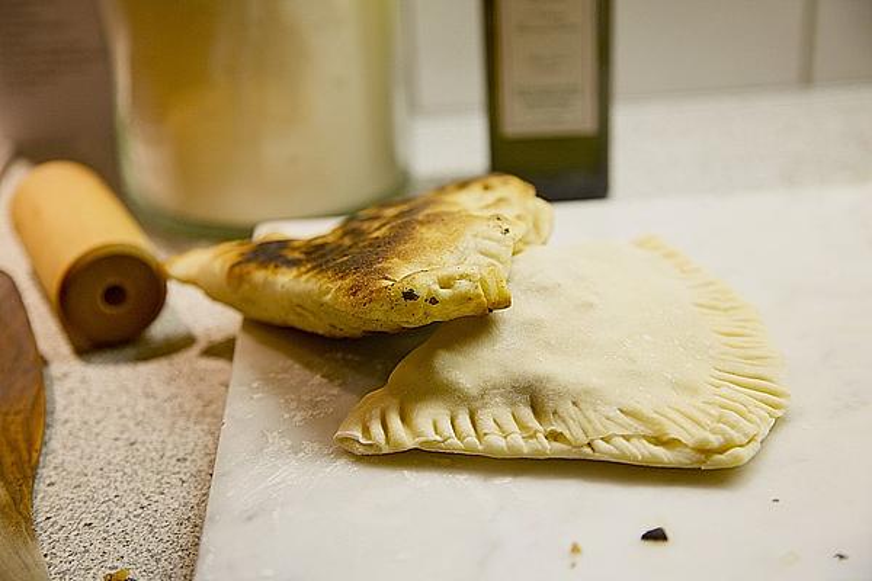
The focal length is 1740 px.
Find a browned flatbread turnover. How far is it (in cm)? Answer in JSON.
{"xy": [381, 262], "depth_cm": 68.0}
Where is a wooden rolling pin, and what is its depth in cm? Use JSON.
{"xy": [87, 254], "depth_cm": 79.1}
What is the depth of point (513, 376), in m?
0.658
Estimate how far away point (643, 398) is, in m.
0.648
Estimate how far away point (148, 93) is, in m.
0.923
